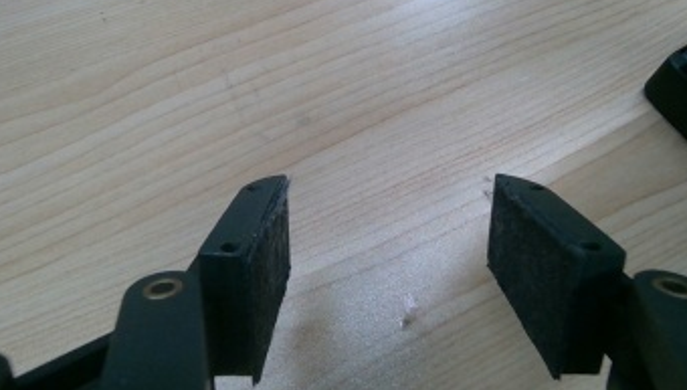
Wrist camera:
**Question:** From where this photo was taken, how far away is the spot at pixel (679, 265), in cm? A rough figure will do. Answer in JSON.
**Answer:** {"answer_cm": 13}

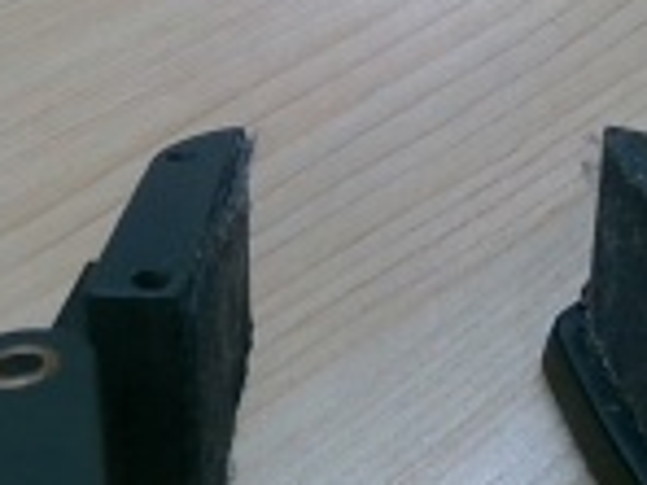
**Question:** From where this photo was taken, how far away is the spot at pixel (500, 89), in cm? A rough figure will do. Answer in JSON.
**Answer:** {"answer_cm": 23}

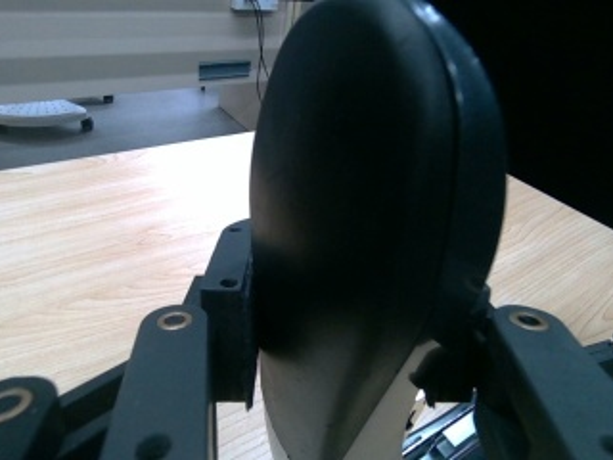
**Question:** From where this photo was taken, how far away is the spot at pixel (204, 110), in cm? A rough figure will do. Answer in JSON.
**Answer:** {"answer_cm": 215}

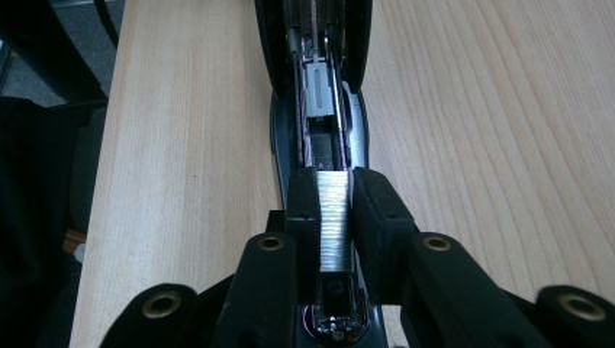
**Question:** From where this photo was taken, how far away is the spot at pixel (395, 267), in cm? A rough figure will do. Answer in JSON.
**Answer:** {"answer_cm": 8}

